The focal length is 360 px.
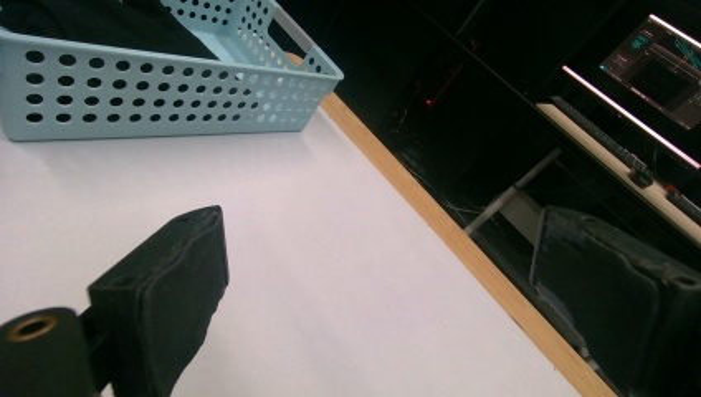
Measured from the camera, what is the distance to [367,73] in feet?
5.025

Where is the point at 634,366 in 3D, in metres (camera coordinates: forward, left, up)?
(0.064, -0.051, -0.030)

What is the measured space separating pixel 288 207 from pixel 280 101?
11.1 centimetres

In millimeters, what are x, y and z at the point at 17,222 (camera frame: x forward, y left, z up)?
(206, 191, -14)

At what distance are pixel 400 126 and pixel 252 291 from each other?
1.897m

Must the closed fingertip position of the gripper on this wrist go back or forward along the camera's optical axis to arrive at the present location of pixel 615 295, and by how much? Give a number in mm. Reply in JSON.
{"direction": "back", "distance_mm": 44}

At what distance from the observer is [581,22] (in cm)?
136.2

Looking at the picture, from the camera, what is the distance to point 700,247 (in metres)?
0.878

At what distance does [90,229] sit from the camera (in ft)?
0.737

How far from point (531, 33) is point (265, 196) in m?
1.718

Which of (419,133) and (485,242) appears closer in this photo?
(485,242)

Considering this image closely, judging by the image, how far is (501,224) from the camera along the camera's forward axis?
198.7 cm

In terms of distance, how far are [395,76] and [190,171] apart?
1372 millimetres

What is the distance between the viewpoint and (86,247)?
216 millimetres

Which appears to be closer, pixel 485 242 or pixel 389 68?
pixel 389 68

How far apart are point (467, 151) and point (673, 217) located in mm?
855

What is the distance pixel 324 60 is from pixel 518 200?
1499 millimetres

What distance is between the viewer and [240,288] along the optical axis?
0.253 meters

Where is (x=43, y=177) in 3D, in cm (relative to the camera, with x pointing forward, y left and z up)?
(23.1, 19.8, 1.3)

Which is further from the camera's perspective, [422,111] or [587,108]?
[422,111]

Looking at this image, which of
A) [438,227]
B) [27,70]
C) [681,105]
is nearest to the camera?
[27,70]

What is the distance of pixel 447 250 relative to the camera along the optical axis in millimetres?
420

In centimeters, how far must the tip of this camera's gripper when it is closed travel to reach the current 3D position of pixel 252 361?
16.2

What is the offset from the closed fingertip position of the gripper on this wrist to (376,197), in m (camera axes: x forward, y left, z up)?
(0.305, -0.022, 0.007)

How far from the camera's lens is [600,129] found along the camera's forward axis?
139.2cm

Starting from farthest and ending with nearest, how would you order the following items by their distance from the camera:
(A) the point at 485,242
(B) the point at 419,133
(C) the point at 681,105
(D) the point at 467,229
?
1. (B) the point at 419,133
2. (A) the point at 485,242
3. (D) the point at 467,229
4. (C) the point at 681,105

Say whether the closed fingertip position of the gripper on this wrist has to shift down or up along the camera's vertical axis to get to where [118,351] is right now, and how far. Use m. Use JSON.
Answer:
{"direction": "down", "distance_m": 0.019}
